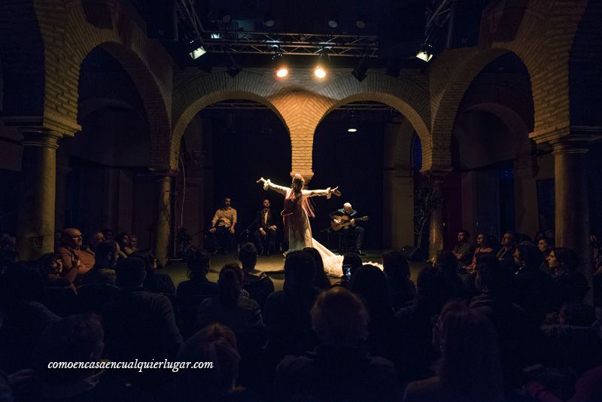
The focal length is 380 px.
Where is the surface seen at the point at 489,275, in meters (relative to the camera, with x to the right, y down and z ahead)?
(1.14, 0.45, 2.29)

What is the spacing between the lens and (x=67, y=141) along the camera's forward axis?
958 cm

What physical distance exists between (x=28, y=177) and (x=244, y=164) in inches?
328

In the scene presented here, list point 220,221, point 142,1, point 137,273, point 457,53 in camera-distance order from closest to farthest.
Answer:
point 137,273
point 142,1
point 457,53
point 220,221

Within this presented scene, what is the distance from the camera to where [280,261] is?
8.93m

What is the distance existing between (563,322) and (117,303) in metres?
2.68

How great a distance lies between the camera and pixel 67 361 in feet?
4.80

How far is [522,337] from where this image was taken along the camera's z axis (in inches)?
85.0

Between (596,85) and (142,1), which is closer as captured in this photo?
(596,85)

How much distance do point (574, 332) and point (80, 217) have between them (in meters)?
12.0

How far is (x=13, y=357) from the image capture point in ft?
7.24

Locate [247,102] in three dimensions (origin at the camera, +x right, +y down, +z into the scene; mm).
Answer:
(-1550, -2851, 10867)

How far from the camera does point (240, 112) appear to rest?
452 inches

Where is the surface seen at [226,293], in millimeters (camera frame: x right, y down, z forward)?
(-463, 580, 2355)

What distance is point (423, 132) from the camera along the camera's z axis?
340 inches

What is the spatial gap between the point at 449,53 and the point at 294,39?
120 inches

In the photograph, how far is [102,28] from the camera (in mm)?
5297

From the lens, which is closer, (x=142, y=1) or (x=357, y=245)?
(x=142, y=1)

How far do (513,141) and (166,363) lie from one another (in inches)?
417

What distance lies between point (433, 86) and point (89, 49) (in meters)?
6.59

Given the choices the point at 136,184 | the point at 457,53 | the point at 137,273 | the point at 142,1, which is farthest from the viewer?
the point at 136,184

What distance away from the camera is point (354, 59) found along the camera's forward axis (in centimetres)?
811
